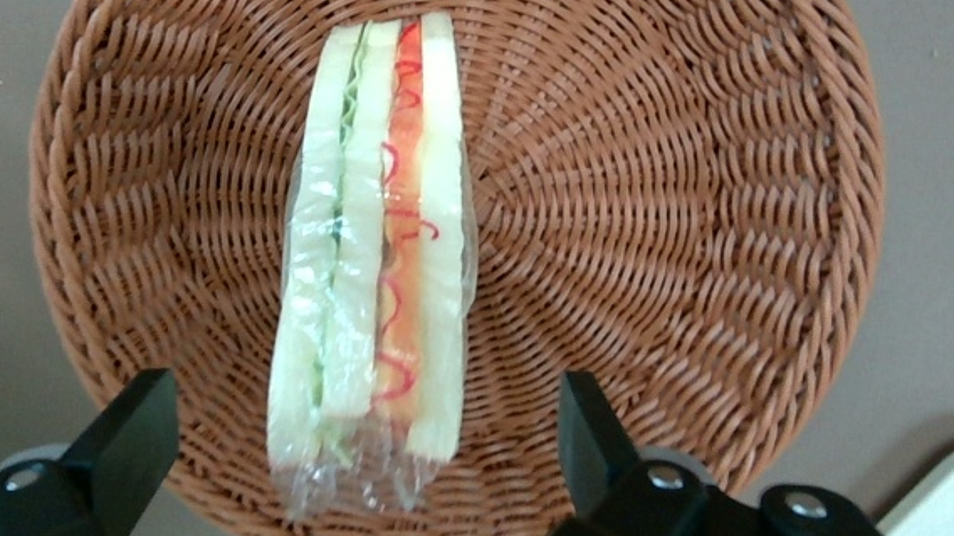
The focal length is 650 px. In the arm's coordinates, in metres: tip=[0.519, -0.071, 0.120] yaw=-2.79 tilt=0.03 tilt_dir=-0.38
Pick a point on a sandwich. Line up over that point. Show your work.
Sandwich: at (375, 264)
Spot straight below the gripper: (372, 380)
Offset right in the picture ≈ 0.000 m
Offset up in the picture ≈ 0.023 m
Picture right, in the arm's axes = (cos(yaw), sin(yaw)) = (cos(-2.79), sin(-2.79)) = (-0.939, -0.344)
Picture up, in the arm's axes = (-sin(yaw), cos(yaw)) = (0.344, -0.939)
Move = offset right × picture right + offset up × picture up = 0.000 × (-0.939, -0.344) + 0.023 × (0.344, -0.939) = (0.008, -0.022) m
Target = tip + move = (0.519, -0.071) + (0.008, -0.022) = (0.527, -0.093) m
Distance to move = √(0.008² + (-0.022)²) = 0.023 m
Lined up before moving (within 0.02 m)? 0.023 ≥ 0.02, so no
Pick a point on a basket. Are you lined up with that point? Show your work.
Basket: at (686, 96)
Spot straight below the gripper: (372, 380)
Offset right in the picture ≈ 0.116 m
Offset up in the picture ≈ 0.065 m
Picture right, in the arm's axes = (cos(yaw), sin(yaw)) = (cos(-2.79), sin(-2.79)) = (-0.939, -0.344)
Picture up, in the arm's axes = (-sin(yaw), cos(yaw)) = (0.344, -0.939)
Move = offset right × picture right + offset up × picture up = 0.116 × (-0.939, -0.344) + 0.065 × (0.344, -0.939) = (-0.087, -0.101) m
Target = tip + move = (0.519, -0.071) + (-0.087, -0.101) = (0.432, -0.172) m
Distance to move = √((-0.087)² + (-0.101)²) = 0.133 m
Lined up (within 0.02 m)? 0.133 ≥ 0.02, so no
